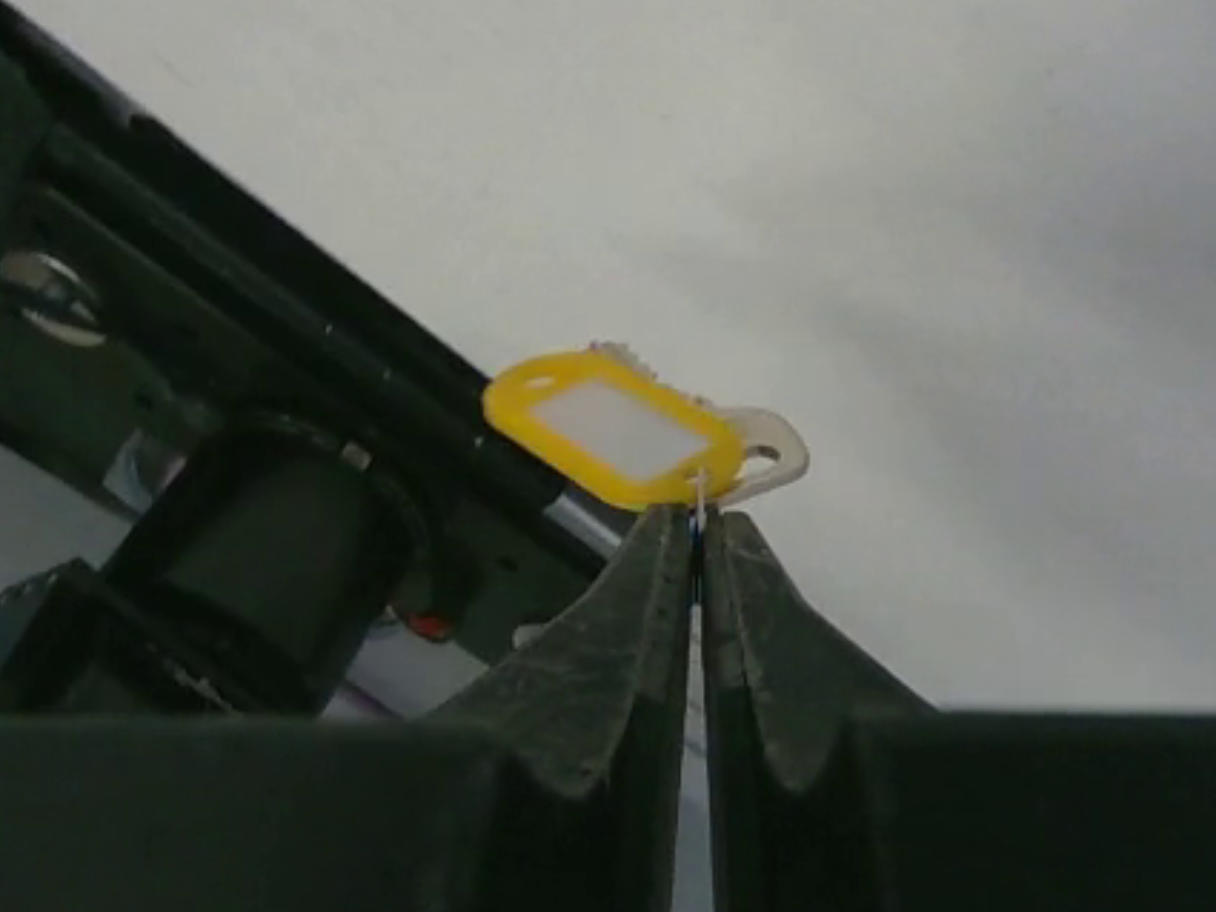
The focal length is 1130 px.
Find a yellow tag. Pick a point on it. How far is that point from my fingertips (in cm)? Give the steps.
Where the fingertips would meet: pixel (695, 527), depth: about 14.9 cm
Yellow tag: pixel (639, 444), depth: about 15.8 cm
Forward = object depth - fingertip depth = 15.8 - 14.9 = 0.9 cm
Right of the fingertips: about -0.8 cm
Down from the fingertips: about -1.0 cm
Distance = sqrt(forward^2 + right^2 + down^2) = sqrt(0.9^2 + (-0.8)^2 + (-1.0)^2) = 1.6 cm
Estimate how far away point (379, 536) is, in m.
0.272
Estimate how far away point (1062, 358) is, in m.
0.216
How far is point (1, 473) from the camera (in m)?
0.372
